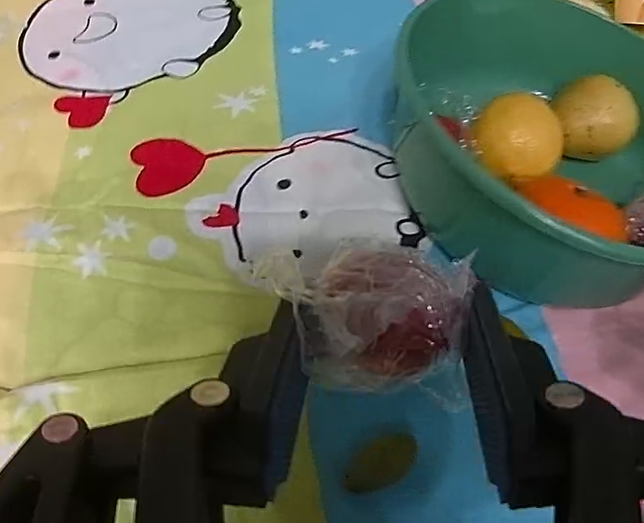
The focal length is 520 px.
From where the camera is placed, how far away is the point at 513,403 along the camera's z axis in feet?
0.261

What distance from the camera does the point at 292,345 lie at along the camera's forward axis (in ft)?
0.335

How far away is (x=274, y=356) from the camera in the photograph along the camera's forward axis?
96 mm

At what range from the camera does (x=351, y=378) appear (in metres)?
0.106

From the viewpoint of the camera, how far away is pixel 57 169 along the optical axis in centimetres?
25.0

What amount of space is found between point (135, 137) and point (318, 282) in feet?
0.666

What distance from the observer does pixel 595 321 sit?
237 millimetres

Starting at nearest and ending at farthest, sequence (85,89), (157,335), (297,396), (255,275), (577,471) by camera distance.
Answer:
(577,471) → (297,396) → (157,335) → (255,275) → (85,89)

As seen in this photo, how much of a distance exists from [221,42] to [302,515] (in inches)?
11.41

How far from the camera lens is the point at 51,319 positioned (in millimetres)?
207

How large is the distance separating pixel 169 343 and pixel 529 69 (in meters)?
0.279

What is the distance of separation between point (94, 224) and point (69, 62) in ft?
0.455

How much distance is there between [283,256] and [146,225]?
69 mm

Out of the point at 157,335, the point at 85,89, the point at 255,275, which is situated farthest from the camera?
the point at 85,89

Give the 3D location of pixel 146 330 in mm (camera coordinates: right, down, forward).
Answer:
(-75, 31, 211)

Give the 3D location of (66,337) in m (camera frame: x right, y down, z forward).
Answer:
(-0.112, 0.037, 0.204)

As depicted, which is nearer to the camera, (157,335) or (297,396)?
(297,396)

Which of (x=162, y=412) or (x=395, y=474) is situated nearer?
(x=162, y=412)

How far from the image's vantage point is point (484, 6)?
274 millimetres

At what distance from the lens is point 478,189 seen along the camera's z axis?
0.190 m

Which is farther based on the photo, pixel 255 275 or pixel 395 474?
pixel 255 275

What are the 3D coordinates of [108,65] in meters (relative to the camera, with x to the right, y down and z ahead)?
(-0.144, -0.121, 0.299)

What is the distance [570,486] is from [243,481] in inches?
1.90
